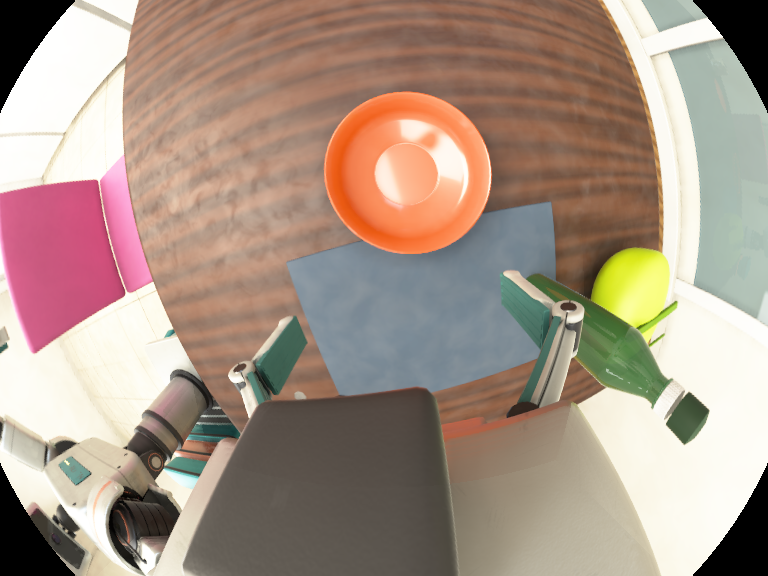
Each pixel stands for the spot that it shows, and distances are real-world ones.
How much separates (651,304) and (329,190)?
48.8cm

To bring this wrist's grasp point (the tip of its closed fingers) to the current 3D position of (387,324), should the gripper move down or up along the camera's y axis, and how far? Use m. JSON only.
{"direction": "down", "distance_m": 0.037}

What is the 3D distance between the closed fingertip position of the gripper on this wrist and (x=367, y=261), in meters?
0.171

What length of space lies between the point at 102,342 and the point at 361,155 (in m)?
2.765

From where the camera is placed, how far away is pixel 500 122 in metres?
0.277

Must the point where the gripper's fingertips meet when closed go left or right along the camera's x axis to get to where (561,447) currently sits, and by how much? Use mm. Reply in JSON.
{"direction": "right", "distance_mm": 24}

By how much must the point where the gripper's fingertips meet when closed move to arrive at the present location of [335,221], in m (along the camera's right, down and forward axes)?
(-0.072, -0.102, 0.146)

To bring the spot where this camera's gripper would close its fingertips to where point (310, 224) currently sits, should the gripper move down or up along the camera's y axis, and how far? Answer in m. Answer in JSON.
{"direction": "up", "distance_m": 0.099}

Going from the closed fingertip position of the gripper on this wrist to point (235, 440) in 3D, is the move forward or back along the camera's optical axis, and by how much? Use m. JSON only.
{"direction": "back", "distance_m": 0.118}

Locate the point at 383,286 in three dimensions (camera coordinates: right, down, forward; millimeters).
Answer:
(-1, -2, 345)

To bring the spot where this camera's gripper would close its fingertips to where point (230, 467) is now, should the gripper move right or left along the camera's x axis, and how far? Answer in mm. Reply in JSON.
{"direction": "left", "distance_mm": 31}

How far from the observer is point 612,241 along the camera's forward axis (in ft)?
1.111

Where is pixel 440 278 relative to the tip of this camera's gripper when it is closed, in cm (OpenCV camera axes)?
(6.8, -2.8, 17.2)

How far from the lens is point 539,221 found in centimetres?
32.1

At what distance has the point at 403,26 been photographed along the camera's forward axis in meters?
0.223

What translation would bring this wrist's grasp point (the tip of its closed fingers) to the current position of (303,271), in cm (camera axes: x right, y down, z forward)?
(-11.9, -3.8, 16.1)

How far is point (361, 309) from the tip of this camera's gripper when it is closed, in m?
0.188

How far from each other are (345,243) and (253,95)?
0.260 metres

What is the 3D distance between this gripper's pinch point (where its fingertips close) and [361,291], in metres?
0.179

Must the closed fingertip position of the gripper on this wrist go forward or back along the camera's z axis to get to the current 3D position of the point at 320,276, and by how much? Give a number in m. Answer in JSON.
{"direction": "forward", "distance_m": 0.165}
